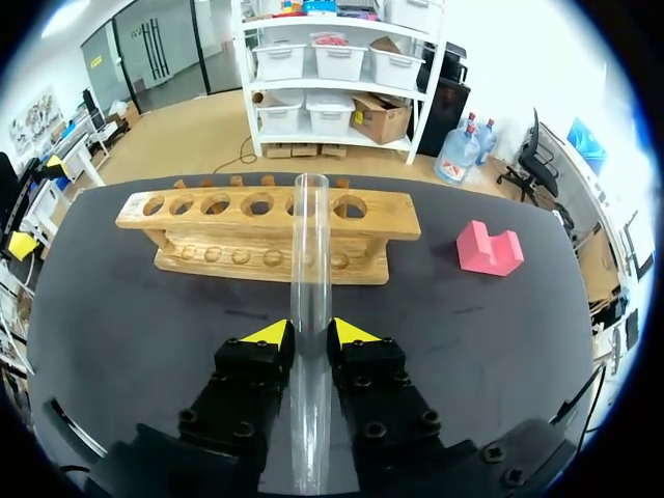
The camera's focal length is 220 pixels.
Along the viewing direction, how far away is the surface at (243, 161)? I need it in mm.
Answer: 1508
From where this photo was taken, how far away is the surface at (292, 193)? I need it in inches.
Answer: 5.6
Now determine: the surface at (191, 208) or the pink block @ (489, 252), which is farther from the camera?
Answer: pink block @ (489, 252)
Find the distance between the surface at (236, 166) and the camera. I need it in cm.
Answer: 147.7
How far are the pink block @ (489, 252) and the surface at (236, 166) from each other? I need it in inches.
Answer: 63.8
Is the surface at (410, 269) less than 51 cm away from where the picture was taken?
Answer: Yes
